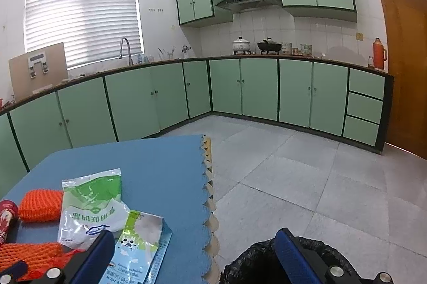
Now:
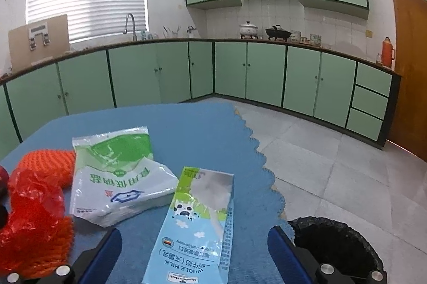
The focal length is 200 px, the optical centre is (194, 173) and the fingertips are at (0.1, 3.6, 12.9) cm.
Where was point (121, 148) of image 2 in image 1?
[98, 189]
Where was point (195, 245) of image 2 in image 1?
[130, 267]
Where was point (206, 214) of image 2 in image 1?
[142, 246]
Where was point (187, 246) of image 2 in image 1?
[124, 268]
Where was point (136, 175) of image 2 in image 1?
[106, 212]
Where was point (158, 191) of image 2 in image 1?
[118, 226]
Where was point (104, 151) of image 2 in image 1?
[85, 191]
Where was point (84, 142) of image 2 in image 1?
[71, 184]
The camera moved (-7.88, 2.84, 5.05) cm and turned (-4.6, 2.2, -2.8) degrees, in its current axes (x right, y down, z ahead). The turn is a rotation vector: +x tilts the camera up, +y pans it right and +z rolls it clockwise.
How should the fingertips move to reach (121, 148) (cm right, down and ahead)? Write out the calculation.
Same point in image 1: (98, 189)
Lens distortion: too large to triangulate
Estimated depth ≈ 25.9 cm
Right of the camera ≈ -10.1 cm
Down from the camera ≈ -3.4 cm
From the fingertips = (right, down, depth) − fingertips = (-10.1, -3.4, 25.9) − (0.1, 3.6, 12.9) = (-10.2, -7.0, 13.0) cm
Between the fingers? no
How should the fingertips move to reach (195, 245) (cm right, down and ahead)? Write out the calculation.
Same point in image 1: (130, 267)
Lens distortion: too large to triangulate
Estimated depth ≈ 13.7 cm
Right of the camera ≈ 0.1 cm
Down from the camera ≈ 5.2 cm
From the fingertips = (right, down, depth) − fingertips = (0.1, 5.2, 13.7) − (0.1, 3.6, 12.9) = (0.0, 1.6, 0.8) cm
Between the fingers? maybe
